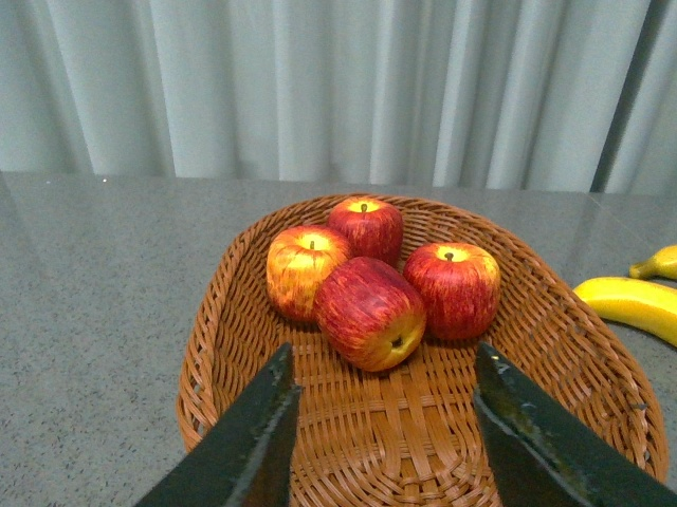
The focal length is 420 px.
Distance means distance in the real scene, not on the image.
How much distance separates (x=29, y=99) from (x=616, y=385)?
0.80 m

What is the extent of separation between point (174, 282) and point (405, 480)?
11.07 inches

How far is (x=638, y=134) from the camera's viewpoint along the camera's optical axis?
0.60m

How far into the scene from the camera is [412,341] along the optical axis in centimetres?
27.3

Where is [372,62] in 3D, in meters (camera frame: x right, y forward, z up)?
(0.048, 0.587, 0.275)

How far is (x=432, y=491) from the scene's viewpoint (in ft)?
0.70

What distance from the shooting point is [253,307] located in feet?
1.02

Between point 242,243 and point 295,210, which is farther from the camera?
point 295,210

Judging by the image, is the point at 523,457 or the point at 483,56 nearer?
the point at 523,457

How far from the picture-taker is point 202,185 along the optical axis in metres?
0.63

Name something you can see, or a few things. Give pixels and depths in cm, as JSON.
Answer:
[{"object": "apples", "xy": [371, 311], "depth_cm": 25.5}]

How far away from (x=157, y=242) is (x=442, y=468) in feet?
1.25

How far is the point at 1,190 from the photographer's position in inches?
23.80

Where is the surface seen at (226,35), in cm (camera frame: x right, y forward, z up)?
(-15.9, 59.4, 31.9)

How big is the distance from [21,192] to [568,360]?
0.70 m

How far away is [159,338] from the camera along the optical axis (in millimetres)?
334

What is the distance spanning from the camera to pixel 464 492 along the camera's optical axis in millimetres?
216

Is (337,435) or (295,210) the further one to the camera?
(295,210)
